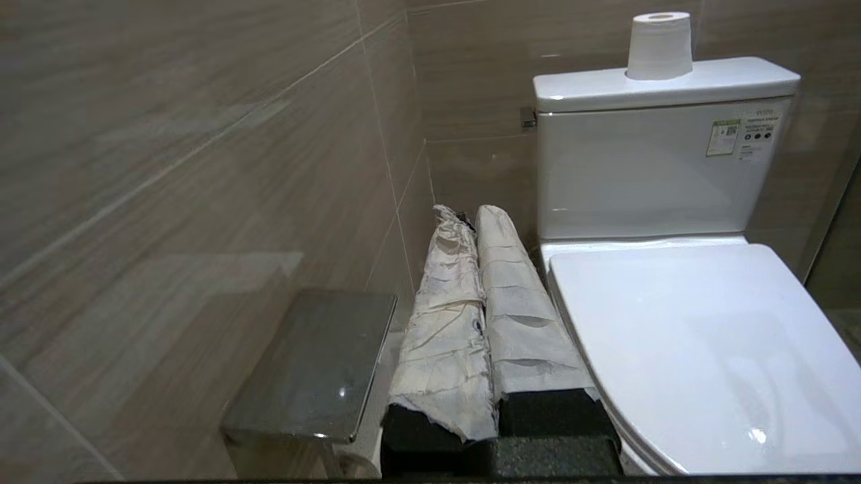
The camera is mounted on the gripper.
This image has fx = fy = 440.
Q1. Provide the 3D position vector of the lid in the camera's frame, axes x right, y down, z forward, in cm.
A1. (52.8, -29.0, 73.7)

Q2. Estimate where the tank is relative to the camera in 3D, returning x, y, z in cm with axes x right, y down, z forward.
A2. (40.9, -18.6, 79.5)

